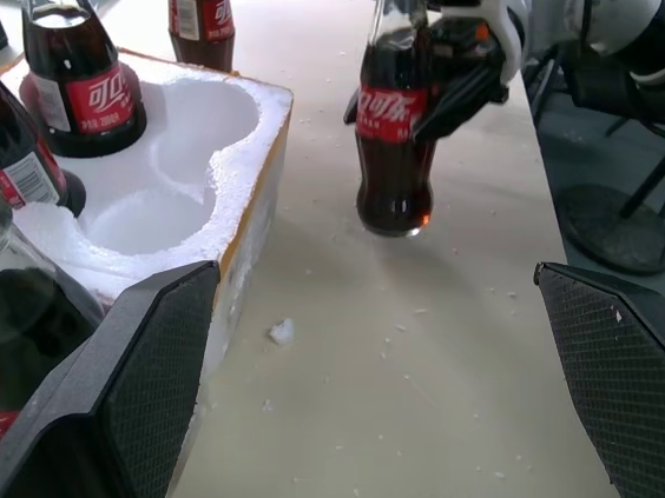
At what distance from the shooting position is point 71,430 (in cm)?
5.7

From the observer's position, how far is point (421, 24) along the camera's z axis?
9.80 inches

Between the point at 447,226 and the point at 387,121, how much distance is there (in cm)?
12.2

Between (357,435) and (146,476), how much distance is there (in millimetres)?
199

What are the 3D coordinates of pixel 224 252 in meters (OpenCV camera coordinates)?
(-0.047, 0.001, 0.203)

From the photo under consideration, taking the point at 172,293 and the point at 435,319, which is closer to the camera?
the point at 172,293

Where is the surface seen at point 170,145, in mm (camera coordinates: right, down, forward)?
(-96, -62, 274)

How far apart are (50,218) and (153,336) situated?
16.6cm

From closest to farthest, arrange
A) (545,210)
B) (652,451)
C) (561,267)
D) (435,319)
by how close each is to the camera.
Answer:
(652,451), (561,267), (435,319), (545,210)

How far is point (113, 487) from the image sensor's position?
0.203 feet

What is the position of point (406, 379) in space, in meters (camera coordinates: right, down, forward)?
(0.043, 0.077, 0.275)

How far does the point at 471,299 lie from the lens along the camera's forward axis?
0.321 m

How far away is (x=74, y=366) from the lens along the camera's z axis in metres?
0.063

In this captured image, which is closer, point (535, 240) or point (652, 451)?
point (652, 451)

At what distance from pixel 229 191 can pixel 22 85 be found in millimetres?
128

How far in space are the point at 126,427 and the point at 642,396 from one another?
0.074 meters

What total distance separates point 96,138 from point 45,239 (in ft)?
0.279

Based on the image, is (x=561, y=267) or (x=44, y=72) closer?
(x=561, y=267)

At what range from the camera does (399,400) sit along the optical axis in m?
0.265

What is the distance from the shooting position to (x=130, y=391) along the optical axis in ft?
0.208

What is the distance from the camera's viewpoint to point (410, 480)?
9.41 inches

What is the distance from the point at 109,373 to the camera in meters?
0.061

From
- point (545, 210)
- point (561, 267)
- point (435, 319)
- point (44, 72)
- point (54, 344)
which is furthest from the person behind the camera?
point (545, 210)
